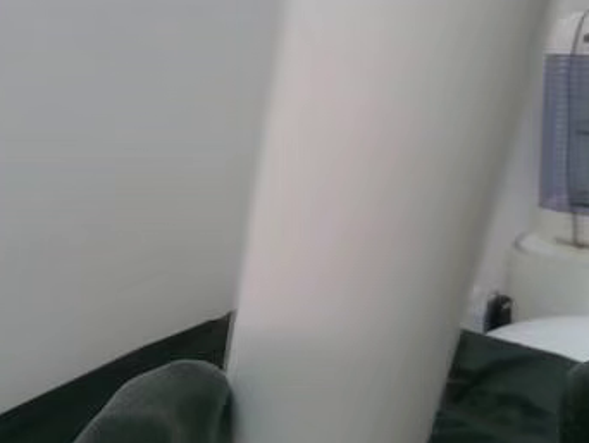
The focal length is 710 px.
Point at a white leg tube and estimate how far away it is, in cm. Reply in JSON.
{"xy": [414, 4], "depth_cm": 7.7}
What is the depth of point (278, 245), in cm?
9.0
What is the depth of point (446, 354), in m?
0.096
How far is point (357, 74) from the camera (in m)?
0.080
